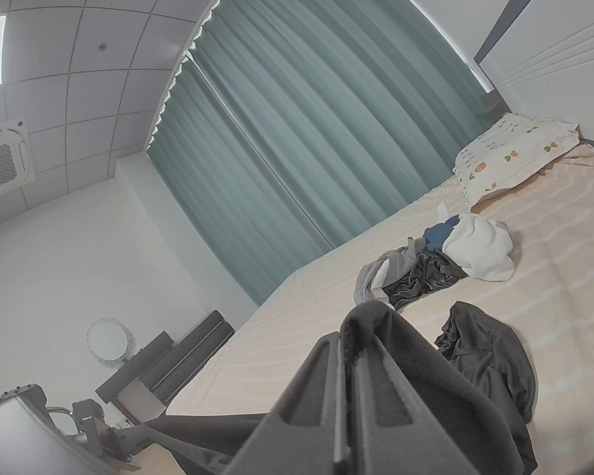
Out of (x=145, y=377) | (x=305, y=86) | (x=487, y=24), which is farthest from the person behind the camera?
(x=145, y=377)

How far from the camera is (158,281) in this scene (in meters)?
2.942

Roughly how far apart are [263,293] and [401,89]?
2717 millimetres

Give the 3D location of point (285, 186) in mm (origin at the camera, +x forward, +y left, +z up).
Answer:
(2142, 106, 455)

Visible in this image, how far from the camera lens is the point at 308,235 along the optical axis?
2.274m

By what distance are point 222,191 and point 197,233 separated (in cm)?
90.2

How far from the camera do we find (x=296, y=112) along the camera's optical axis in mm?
1768

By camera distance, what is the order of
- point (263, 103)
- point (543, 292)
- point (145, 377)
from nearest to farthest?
point (543, 292), point (263, 103), point (145, 377)

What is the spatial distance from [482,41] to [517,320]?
108.3 cm

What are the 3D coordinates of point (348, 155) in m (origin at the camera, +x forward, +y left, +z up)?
(1.725, -0.385, 0.626)

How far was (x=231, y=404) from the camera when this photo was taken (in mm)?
747

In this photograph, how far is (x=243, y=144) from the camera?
2180 millimetres

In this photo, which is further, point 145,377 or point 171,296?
point 171,296

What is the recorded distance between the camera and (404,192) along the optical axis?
5.355ft

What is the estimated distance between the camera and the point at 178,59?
2.075 m

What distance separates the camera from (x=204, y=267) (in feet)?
10.040

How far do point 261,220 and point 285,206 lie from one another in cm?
38.1

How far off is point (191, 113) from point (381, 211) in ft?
7.427

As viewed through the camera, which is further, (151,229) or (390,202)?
(151,229)

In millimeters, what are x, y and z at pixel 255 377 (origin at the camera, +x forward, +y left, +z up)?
(821, 163, -511)

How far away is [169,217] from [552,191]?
3521mm

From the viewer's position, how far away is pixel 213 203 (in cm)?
277.5
